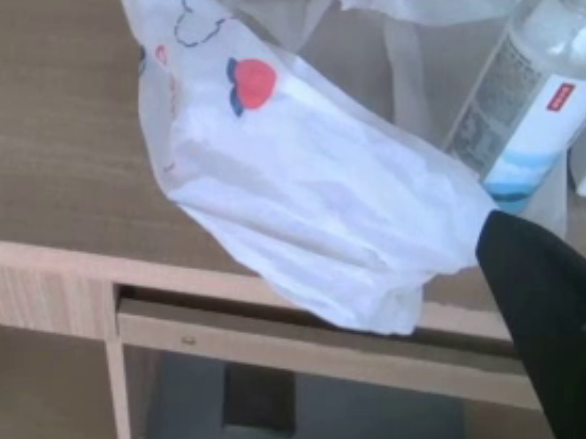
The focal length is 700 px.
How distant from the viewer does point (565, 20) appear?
341mm

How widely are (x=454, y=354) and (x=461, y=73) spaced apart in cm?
20.9

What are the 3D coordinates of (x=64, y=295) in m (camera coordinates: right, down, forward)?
(-0.168, 0.056, 0.490)

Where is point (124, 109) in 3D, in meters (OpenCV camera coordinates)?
(-0.123, -0.080, 0.498)

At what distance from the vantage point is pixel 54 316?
20.32 inches

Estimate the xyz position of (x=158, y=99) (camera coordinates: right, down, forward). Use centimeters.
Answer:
(-7.9, -7.0, 40.0)

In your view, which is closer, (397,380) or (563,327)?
(563,327)

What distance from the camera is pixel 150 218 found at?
44.5 centimetres

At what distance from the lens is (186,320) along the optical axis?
517 mm

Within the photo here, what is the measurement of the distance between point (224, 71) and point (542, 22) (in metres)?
0.146

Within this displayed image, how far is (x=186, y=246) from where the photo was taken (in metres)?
0.437

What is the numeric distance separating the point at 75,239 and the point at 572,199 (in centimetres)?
34.1

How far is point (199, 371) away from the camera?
1.147 metres

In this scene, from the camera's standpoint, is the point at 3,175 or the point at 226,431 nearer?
the point at 3,175

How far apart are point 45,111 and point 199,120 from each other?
0.170 m

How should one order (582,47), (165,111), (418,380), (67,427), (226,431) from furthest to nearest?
(226,431), (67,427), (418,380), (165,111), (582,47)

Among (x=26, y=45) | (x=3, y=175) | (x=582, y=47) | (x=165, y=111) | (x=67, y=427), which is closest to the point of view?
(x=582, y=47)

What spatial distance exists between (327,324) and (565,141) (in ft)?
0.758

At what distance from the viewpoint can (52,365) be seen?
973 mm

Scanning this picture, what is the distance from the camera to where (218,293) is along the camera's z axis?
449 millimetres

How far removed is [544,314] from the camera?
11.7 cm

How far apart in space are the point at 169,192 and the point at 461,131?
0.161 m

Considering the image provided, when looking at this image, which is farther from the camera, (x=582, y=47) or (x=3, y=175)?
(x=3, y=175)
